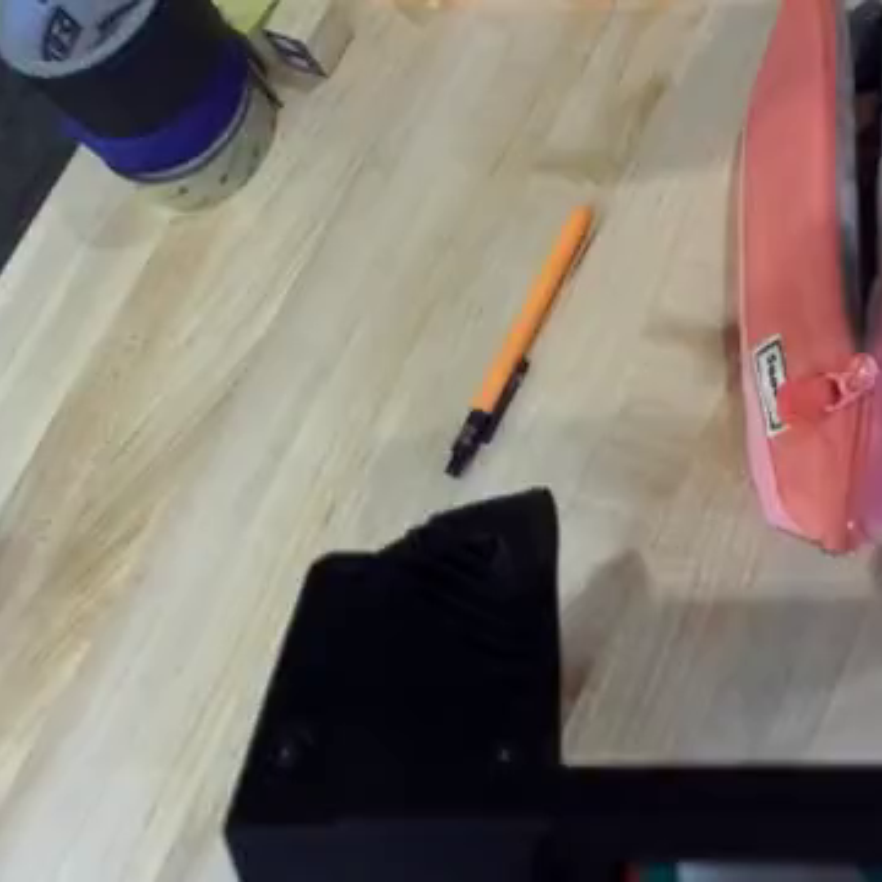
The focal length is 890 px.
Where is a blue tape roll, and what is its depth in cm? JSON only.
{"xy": [145, 155], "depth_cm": 45.5}
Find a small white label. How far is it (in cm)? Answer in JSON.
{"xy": [770, 354], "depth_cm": 35.1}
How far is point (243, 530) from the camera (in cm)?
43.4
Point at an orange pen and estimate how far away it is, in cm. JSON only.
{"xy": [503, 378], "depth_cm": 41.6}
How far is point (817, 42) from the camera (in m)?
0.340
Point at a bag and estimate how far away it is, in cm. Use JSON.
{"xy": [851, 162], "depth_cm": 31.8}
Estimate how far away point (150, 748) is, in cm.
41.5
